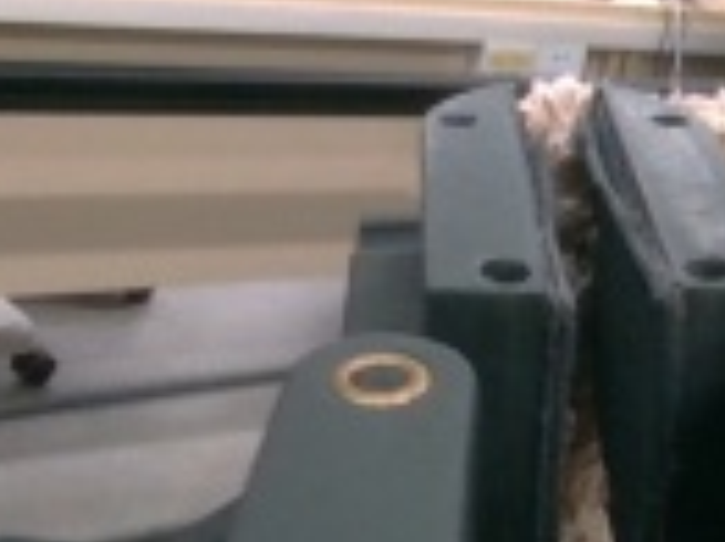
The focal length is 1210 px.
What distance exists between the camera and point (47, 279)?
4.979ft

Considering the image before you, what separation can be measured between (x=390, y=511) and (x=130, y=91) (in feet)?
3.47

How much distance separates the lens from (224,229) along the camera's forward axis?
1.59 m

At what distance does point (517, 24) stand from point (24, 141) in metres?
0.65

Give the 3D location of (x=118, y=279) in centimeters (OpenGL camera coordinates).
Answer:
(-30.8, -0.7, -156.0)

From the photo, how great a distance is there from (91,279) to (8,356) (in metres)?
0.43

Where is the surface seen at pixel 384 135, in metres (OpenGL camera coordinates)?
(0.031, 0.186, -1.621)

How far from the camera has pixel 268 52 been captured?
57.40 inches

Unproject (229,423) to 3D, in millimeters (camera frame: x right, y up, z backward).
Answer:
(-202, -229, -1909)

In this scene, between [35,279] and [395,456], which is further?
[35,279]

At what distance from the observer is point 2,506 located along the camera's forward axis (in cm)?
165.2

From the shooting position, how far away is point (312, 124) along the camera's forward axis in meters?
1.56

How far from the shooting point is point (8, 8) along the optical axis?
1.28 meters

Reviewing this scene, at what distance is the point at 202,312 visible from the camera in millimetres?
2206

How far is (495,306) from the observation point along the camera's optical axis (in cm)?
7.9

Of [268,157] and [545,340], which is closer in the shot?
[545,340]

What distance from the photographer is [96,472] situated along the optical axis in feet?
5.73

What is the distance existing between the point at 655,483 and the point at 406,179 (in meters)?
1.60

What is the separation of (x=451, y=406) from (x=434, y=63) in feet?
4.99
